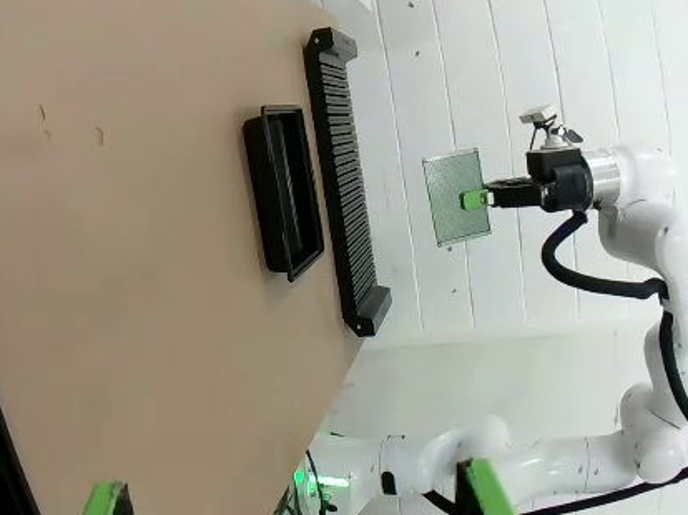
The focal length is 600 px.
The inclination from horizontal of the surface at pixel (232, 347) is 0 degrees.
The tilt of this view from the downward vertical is 76 degrees.
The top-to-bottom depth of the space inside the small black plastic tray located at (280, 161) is 0.023 meters.
